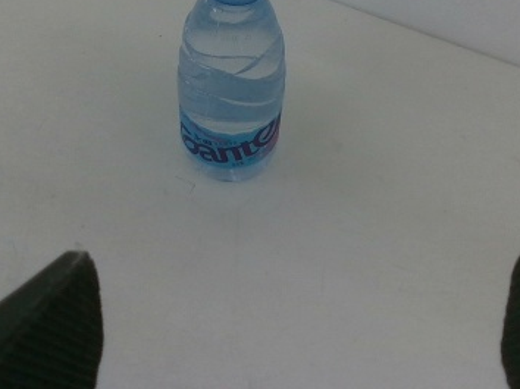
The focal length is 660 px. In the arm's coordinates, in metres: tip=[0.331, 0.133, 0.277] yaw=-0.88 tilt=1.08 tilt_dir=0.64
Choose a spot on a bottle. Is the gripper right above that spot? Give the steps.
Bottle: at (234, 68)
Going straight down, the gripper lands: below the image
Offset right in the image ~ -0.010 m
Offset up in the image ~ 0.211 m
Image right, in the arm's axes = (cos(yaw), sin(yaw)) = (cos(-0.88), sin(-0.88)) = (0.637, -0.771)
Image up, in the arm's axes = (-sin(yaw), cos(yaw)) = (0.771, 0.637)
Move = offset right * image right + offset up * image up = -0.010 * (0.637, -0.771) + 0.211 * (0.771, 0.637) = (0.156, 0.142) m
Target = tip + move = (0.331, 0.133) + (0.156, 0.142) = (0.487, 0.275) m
Length of the move = sqrt(0.156**2 + 0.142**2) = 0.211 m
Lined up (within 0.02 m)? 0.211 >= 0.02, so no
